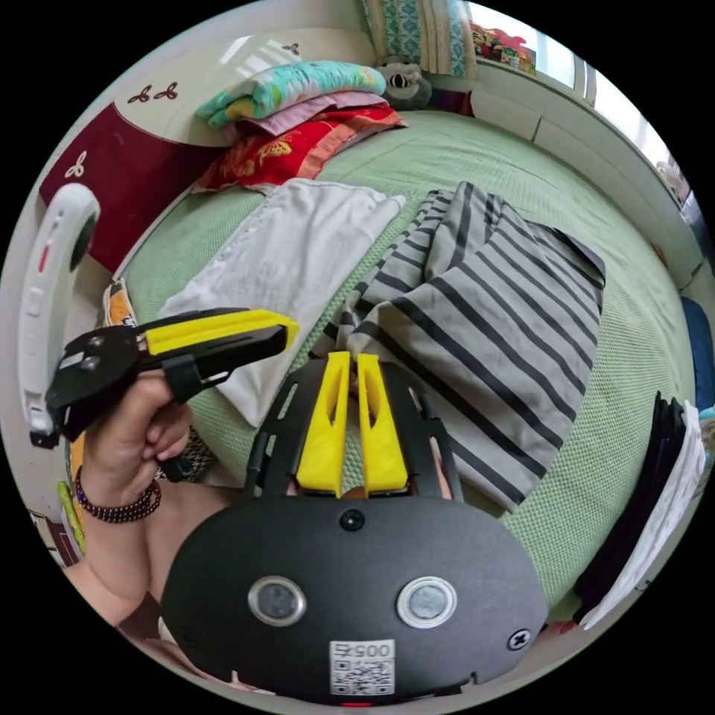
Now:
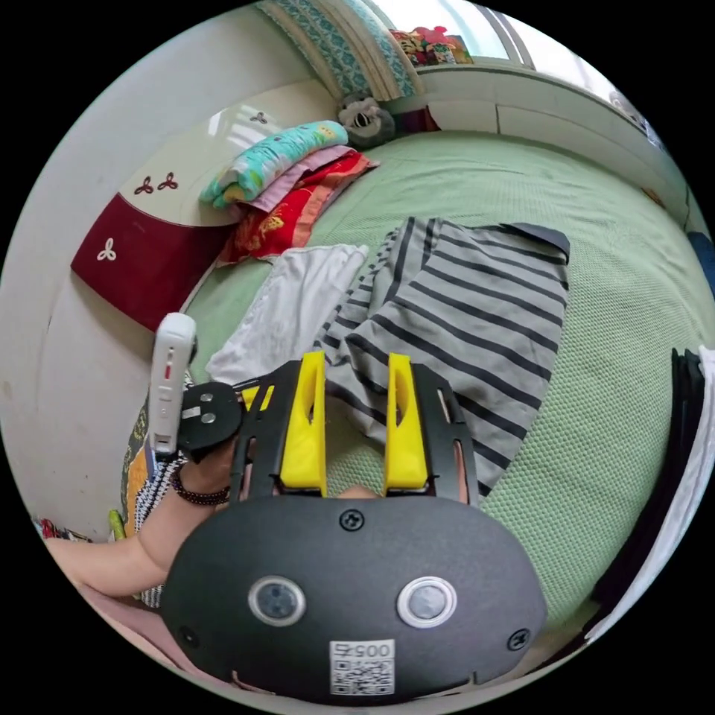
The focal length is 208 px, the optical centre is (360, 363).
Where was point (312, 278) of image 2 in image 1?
[326, 216]
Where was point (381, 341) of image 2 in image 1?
[440, 314]
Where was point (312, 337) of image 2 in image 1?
[328, 294]
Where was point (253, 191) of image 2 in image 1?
[267, 109]
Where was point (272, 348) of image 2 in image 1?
[257, 299]
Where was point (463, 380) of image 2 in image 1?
[523, 382]
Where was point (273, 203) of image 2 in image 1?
[284, 128]
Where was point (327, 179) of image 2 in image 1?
[354, 120]
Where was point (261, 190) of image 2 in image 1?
[276, 110]
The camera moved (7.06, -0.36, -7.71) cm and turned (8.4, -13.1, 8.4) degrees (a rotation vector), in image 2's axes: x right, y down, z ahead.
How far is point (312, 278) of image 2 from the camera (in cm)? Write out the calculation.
In image 1: (326, 216)
Lens distortion: too large to triangulate
Estimated depth: about 33.9 cm
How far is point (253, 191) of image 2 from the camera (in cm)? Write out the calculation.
In image 1: (267, 109)
Lens distortion: too large to triangulate
Estimated depth: about 37.7 cm
